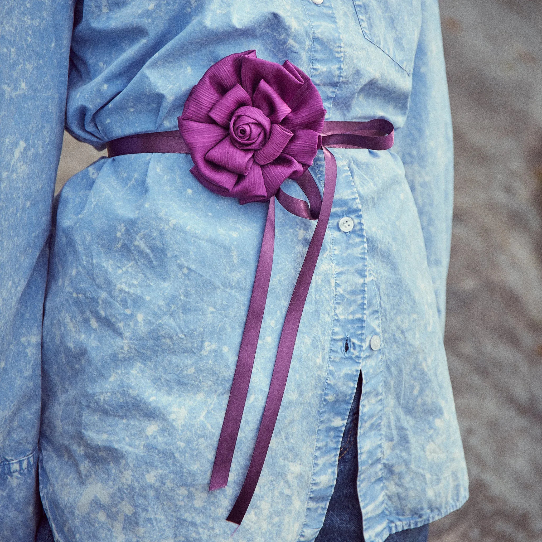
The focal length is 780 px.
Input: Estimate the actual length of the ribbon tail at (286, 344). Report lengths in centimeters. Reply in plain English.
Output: The real-world length of the ribbon tail at (286, 344) comes to approximately 31.4 cm.
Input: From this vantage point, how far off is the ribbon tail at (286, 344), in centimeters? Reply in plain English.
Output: The camera is separated from the ribbon tail at (286, 344) by 64.4 cm.
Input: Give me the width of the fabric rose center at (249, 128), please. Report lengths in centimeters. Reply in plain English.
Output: The width across the fabric rose center at (249, 128) works out to 3.4 cm.
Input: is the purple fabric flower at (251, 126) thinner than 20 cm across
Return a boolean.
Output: true
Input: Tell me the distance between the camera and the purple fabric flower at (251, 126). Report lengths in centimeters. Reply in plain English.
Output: The photo places the purple fabric flower at (251, 126) at a depth of 64.0 cm.
